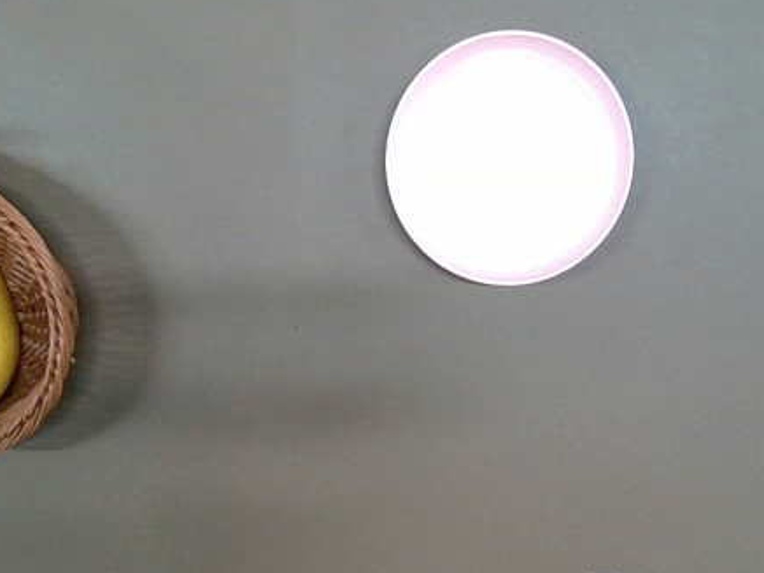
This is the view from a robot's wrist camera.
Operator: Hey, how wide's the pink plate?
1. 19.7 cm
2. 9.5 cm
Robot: 1. 19.7 cm
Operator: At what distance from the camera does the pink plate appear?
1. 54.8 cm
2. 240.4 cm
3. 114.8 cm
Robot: 1. 54.8 cm
